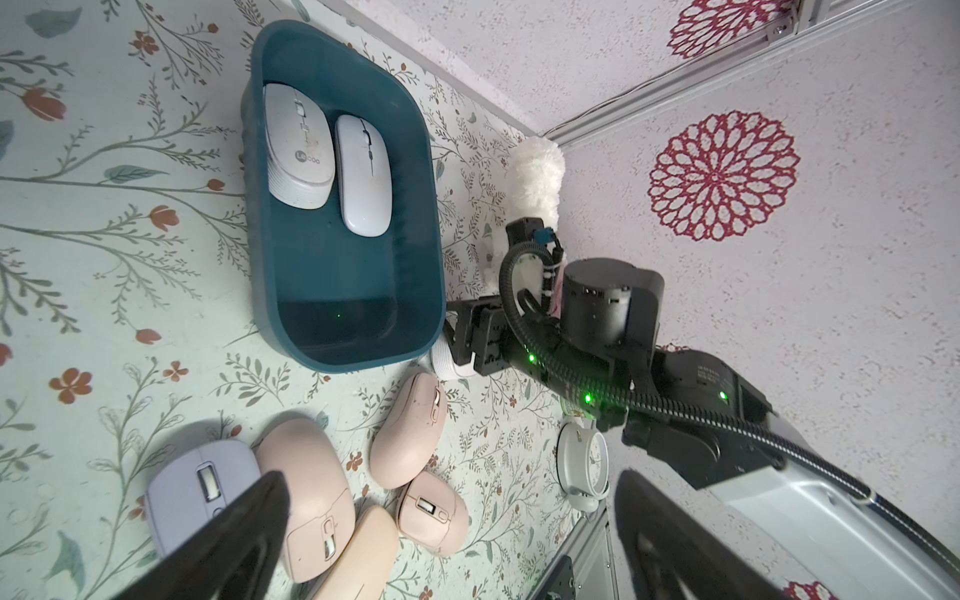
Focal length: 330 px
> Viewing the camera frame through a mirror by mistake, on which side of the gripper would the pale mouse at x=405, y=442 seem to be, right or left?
right
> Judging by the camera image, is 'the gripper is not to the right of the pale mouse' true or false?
false
